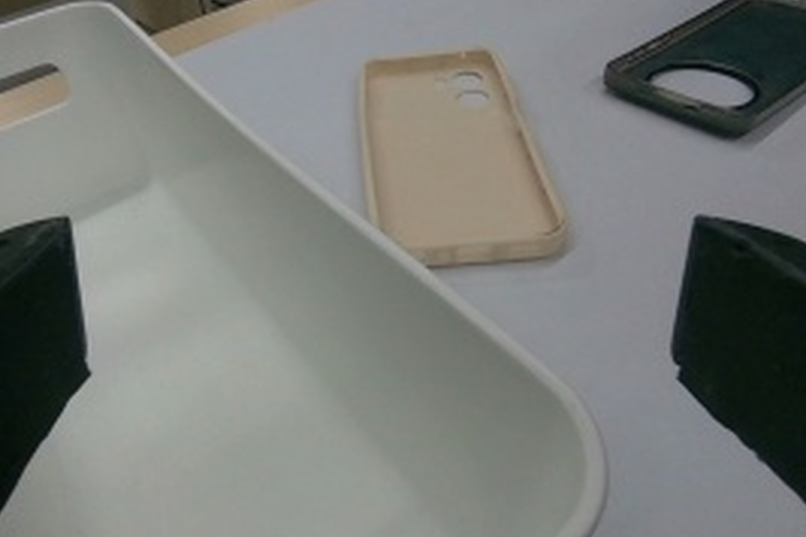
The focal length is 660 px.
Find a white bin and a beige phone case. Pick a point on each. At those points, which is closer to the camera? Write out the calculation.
White bin: pixel (309, 414), depth ≈ 22.2 cm
Beige phone case: pixel (460, 197), depth ≈ 30.6 cm
Compare the depths: 22.2 < 30.6
Closer: white bin
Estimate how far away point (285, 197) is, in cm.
18.6
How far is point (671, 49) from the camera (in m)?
0.38
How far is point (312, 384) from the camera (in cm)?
22.8
